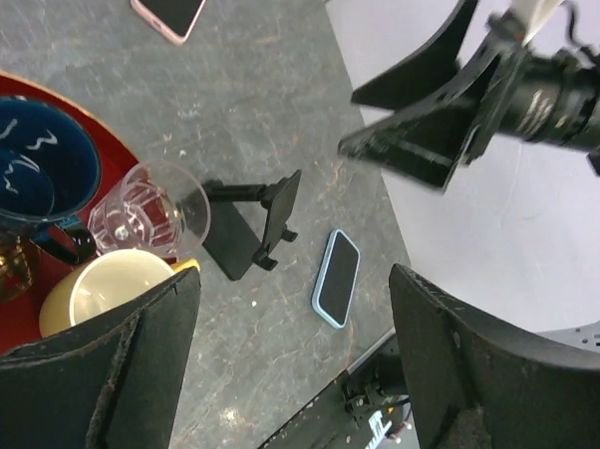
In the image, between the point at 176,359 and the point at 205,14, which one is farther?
the point at 205,14

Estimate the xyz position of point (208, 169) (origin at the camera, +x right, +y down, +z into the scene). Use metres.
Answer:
(-0.114, -0.069, 0.490)

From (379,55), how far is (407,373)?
85.5 centimetres

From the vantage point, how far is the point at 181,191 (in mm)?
363

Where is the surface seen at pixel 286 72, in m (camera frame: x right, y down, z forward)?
(-0.024, -0.265, 0.678)

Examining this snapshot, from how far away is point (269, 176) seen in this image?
0.574 meters

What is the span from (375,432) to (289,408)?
0.195m

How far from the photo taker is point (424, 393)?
10.9 centimetres

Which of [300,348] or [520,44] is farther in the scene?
[300,348]

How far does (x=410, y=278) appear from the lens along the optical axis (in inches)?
4.96

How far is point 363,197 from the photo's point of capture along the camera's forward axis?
765 millimetres

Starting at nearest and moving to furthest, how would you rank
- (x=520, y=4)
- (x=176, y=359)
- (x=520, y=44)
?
1. (x=176, y=359)
2. (x=520, y=44)
3. (x=520, y=4)

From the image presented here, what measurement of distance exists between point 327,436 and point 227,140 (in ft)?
1.377

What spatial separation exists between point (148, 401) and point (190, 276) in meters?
0.047

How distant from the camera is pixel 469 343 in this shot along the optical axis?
8.0cm

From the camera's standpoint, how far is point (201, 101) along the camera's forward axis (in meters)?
0.509

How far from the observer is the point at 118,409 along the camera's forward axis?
0.080 meters

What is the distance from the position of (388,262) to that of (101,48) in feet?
1.946

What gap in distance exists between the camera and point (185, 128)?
18.83 inches

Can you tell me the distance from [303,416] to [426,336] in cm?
44.8

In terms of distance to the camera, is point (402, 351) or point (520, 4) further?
point (520, 4)

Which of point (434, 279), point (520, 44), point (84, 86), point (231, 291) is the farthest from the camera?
point (434, 279)

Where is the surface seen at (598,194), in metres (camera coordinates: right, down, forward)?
(0.517, -0.052, 0.670)
